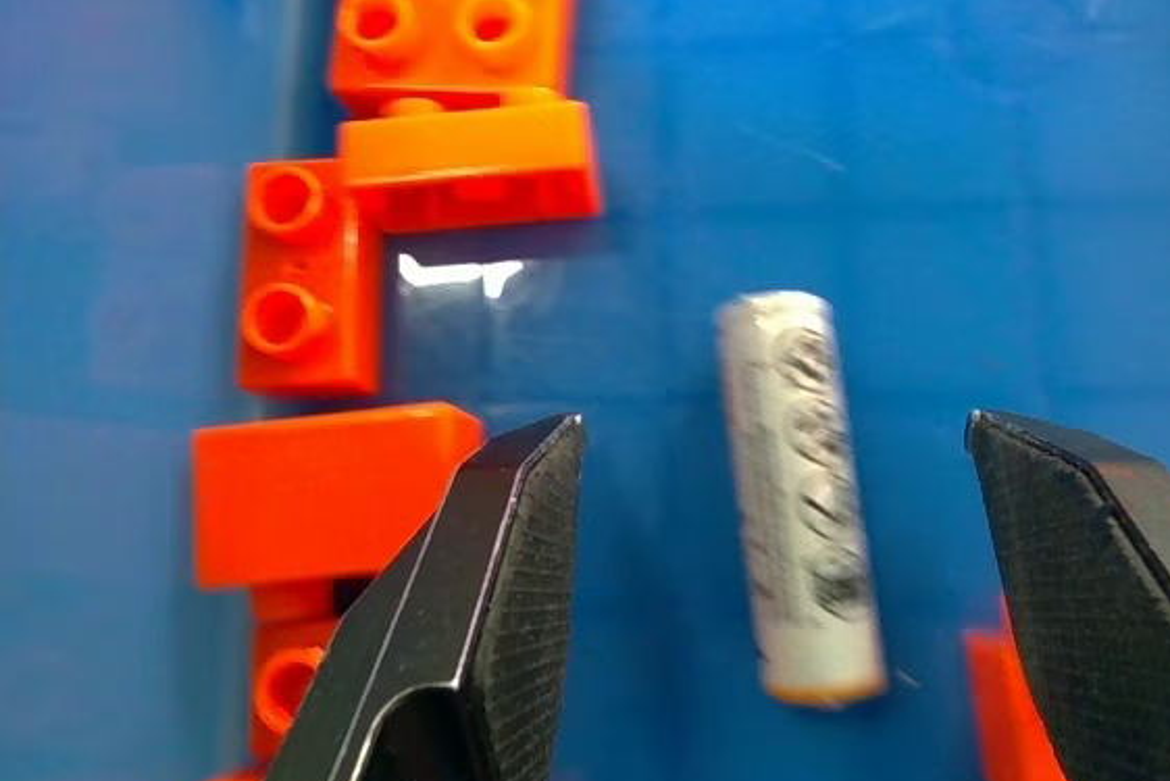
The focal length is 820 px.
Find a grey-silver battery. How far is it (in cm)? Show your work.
Pixel: (802, 496)
Opposite edges: (769, 293), (828, 707)
Size in pixels = sqrt((828 - 769)^2 + (707 - 293)^2) = 418 px
Physical size ≈ 5.4 cm
Depth = focal length * physical size / size in pixels = 820 * 5.4 / 418 = 10.6 cm
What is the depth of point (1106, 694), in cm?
7.1
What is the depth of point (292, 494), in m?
0.103
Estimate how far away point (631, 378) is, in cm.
12.7
